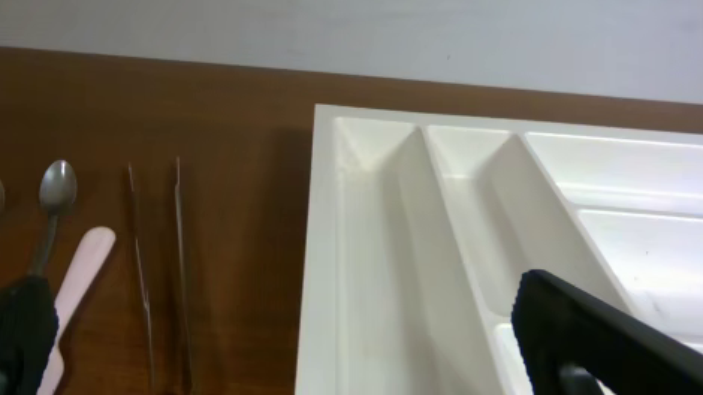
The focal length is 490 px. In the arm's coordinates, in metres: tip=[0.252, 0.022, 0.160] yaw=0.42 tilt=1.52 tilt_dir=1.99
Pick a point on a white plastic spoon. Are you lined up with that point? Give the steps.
White plastic spoon: at (96, 244)
Going straight down, the gripper lands: below the picture
Gap right in the picture ~ -0.124 m
Gap up in the picture ~ 0.184 m
Picture right, in the arm's axes = (cos(yaw), sin(yaw)) = (cos(0.42), sin(0.42)) = (0.913, 0.408)
Picture up, in the arm's axes = (-sin(yaw), cos(yaw)) = (-0.408, 0.913)
Move = gap right * picture right + gap up * picture up = -0.124 * (0.913, 0.408) + 0.184 * (-0.408, 0.913) = (-0.188, 0.117) m
Target = tip + move = (0.252, 0.022) + (-0.188, 0.117) = (0.064, 0.139) m
Length of the move = sqrt((-0.188)**2 + 0.117**2) = 0.221 m
Lined up (within 0.02 m)? 0.221 >= 0.02, so no
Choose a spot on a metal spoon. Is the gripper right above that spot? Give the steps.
Metal spoon: at (59, 183)
Going straight down, the gripper lands: below the picture
Gap right in the picture ~ -0.169 m
Gap up in the picture ~ 0.237 m
Picture right, in the arm's axes = (cos(yaw), sin(yaw)) = (cos(0.42), sin(0.42)) = (0.913, 0.408)
Picture up, in the arm's axes = (-sin(yaw), cos(yaw)) = (-0.408, 0.913)
Move = gap right * picture right + gap up * picture up = -0.169 * (0.913, 0.408) + 0.237 * (-0.408, 0.913) = (-0.251, 0.147) m
Target = tip + move = (0.252, 0.022) + (-0.251, 0.147) = (0.001, 0.169) m
Length of the move = sqrt((-0.251)**2 + 0.147**2) = 0.291 m
Lined up (within 0.02 m)? 0.291 >= 0.02, so no
